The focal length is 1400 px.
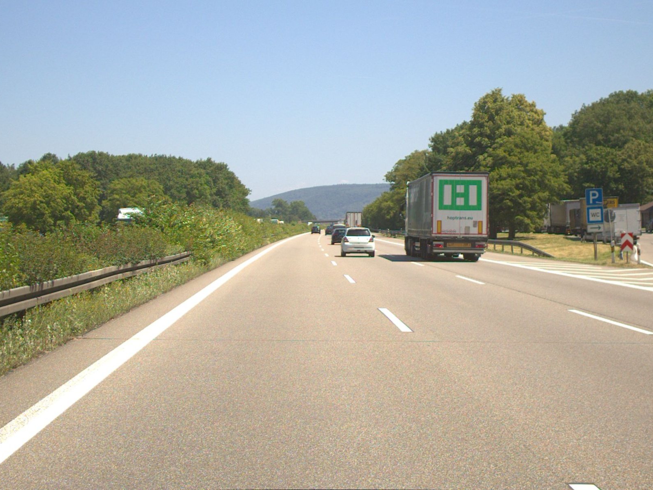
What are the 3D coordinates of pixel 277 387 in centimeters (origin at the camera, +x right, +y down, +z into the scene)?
(-46, 133, 1312)

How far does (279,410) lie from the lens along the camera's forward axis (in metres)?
11.5

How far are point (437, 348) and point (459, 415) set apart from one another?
6.25m

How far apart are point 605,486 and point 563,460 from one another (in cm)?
103

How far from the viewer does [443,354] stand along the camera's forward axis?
1668 centimetres

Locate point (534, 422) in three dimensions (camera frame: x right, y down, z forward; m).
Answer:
(1.63, 1.38, 10.95)

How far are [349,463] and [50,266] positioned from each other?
33.6 ft

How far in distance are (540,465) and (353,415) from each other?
251 centimetres

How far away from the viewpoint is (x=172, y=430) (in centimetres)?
1043

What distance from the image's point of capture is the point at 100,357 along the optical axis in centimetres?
1581

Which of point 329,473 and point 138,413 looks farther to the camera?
point 138,413

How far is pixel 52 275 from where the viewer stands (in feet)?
61.8

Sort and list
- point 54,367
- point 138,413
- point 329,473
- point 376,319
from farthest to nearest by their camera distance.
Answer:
point 376,319 → point 54,367 → point 138,413 → point 329,473

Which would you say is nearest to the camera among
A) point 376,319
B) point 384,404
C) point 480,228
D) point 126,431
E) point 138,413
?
point 126,431

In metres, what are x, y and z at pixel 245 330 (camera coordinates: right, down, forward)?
(-1.15, 1.22, 20.06)

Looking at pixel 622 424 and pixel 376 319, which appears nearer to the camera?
pixel 622 424

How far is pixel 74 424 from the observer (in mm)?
10512

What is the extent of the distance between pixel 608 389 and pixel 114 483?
639 centimetres

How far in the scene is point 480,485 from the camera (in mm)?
8307

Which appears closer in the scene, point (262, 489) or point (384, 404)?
point (262, 489)

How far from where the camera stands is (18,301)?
17.1 metres

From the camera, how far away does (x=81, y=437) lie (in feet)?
32.9

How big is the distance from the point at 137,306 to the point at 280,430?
14.2 meters
